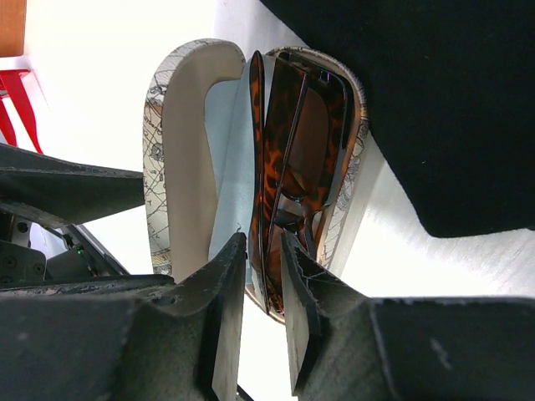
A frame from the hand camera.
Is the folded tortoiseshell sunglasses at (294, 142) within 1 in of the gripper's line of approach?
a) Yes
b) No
b
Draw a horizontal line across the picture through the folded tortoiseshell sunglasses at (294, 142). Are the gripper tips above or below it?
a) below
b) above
a
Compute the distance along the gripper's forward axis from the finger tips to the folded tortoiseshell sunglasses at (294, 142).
1.9 cm
